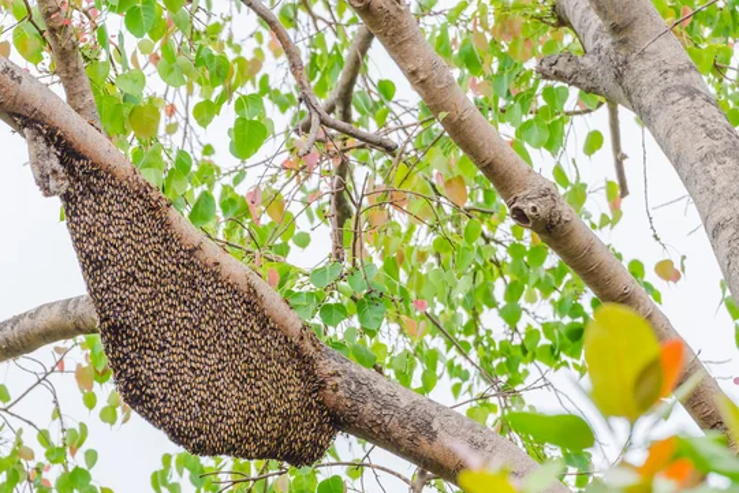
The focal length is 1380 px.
The breadth of the knot on branch near 540,208 is about 9 cm.
The green leaf near 620,361 is approximately 6 cm in width.
The real-world distance between the knot on branch near 540,208 and the orange leaf near 671,363 is approximately 130 cm.
Between the green leaf near 620,361 and the knot on branch near 540,208, the one that lies farther from the camera is the knot on branch.
The actual length of the green leaf near 620,361 is close to 10 cm.
